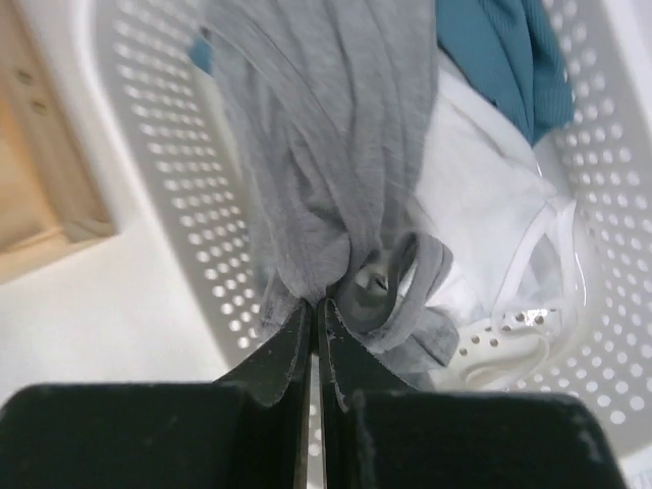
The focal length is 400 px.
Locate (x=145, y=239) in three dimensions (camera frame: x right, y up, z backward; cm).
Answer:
(-14.9, 0.7, -32.7)

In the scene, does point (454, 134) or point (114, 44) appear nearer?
point (454, 134)

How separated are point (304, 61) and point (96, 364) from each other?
0.332 meters

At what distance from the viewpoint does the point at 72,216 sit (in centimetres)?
29.5

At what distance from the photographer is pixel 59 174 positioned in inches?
11.60

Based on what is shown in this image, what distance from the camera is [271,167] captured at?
180mm

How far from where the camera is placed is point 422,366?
0.237 metres

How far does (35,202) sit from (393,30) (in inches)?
10.55

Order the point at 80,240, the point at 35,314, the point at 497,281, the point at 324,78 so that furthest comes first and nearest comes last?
the point at 35,314, the point at 80,240, the point at 497,281, the point at 324,78

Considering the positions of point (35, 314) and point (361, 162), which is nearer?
point (361, 162)

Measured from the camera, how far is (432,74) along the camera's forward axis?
192 mm

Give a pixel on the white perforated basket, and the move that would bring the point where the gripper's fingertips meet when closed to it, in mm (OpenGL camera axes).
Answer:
(163, 163), offset (-93, 70, -88)

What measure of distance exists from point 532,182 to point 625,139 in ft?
0.140

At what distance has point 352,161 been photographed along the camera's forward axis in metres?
0.186

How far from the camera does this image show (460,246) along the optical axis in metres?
0.217

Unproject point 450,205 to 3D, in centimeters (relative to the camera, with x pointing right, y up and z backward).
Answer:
(6.5, 2.2, -20.7)

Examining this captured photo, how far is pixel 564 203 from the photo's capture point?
21.5cm

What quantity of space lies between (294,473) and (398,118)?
165 mm
